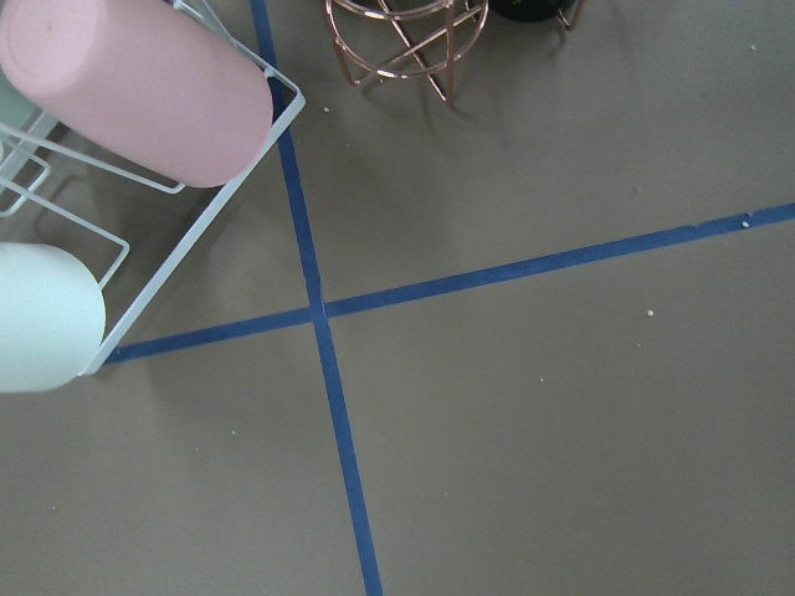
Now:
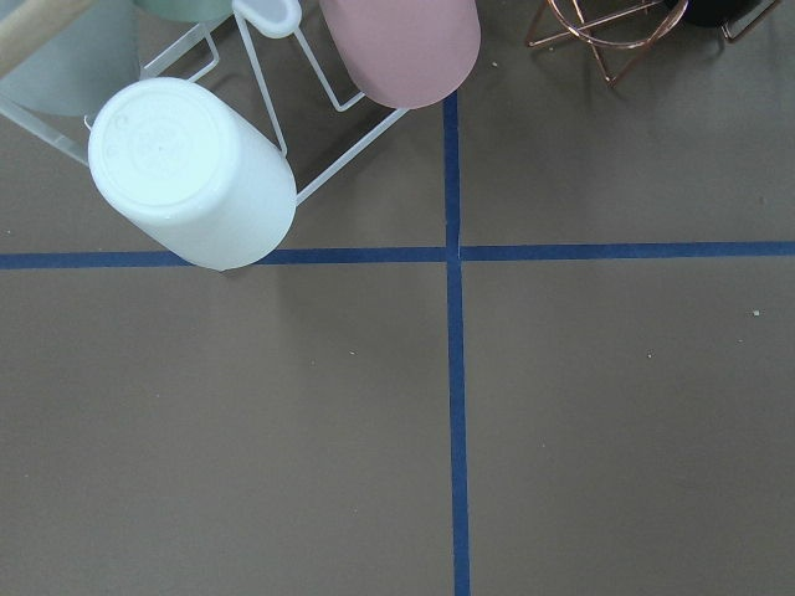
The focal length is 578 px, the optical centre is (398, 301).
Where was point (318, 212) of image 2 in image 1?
[177, 295]
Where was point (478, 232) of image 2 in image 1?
[341, 285]
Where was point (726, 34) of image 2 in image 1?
[563, 23]
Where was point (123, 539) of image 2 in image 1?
out of view
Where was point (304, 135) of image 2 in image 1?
[150, 221]
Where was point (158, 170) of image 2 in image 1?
out of view
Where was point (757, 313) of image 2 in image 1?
[651, 313]
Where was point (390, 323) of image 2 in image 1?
[267, 395]
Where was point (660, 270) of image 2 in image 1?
[537, 287]
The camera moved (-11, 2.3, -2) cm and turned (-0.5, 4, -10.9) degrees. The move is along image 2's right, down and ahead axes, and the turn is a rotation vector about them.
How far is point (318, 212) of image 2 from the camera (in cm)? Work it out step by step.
Match in image 1: (177, 295)
Lens distortion: small
With the camera's turn undone = (177, 295) rotated by (0.5, -4, 10.9) degrees = (135, 243)
Disparity in x = 135 − 318 = -183 px
Pixels from centre = 135 − 398 = -263 px
Depth = (focal length × move right − pixels from centre × move ahead) / disparity = (578 × (-11) − (-263) × (-2)) / (-183) = (-6358 − 526) / (-183) = -6884 / (-183) = 37.6 cm
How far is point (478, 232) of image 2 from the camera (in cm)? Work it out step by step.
Match in image 1: (341, 285)
Lens distortion: small
With the camera's turn undone = (341, 285) rotated by (0.5, -4, 10.9) degrees = (305, 265)
Disparity in x = 305 − 478 = -173 px
Pixels from centre = 305 − 398 = -93 px
Depth = (focal length × move right − pixels from centre × move ahead) / disparity = (578 × (-11) − (-93) × (-2)) / (-173) = (-6358 − 186) / (-173) = -6544 / (-173) = 37.8 cm
